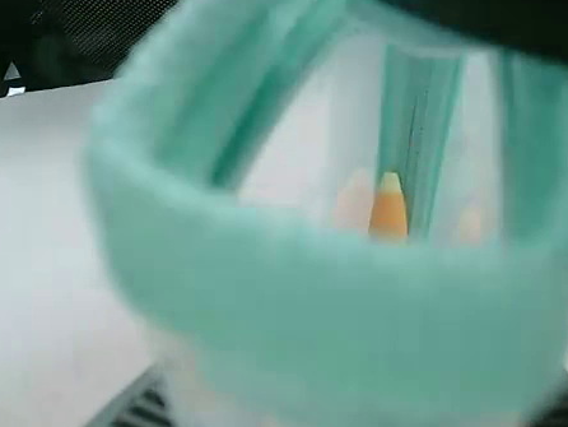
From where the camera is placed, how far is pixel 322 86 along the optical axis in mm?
433

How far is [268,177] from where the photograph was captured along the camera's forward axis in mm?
343

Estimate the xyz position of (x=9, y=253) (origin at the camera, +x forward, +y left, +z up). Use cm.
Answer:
(33.4, 15.3, -2.2)

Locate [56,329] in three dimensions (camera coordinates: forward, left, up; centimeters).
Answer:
(29.3, 11.1, -5.7)

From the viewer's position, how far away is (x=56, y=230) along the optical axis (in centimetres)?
34.4

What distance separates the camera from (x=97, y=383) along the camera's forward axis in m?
0.27

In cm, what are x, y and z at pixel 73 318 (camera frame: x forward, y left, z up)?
(29.7, 10.5, -5.2)

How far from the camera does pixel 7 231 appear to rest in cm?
34.7

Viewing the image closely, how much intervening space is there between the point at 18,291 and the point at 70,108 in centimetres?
17.0

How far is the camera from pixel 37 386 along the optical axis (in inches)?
10.68

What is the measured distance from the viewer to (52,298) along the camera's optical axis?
0.31 metres

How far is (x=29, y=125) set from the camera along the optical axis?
42.3 centimetres

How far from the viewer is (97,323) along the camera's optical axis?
0.963 ft

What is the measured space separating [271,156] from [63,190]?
0.13 m
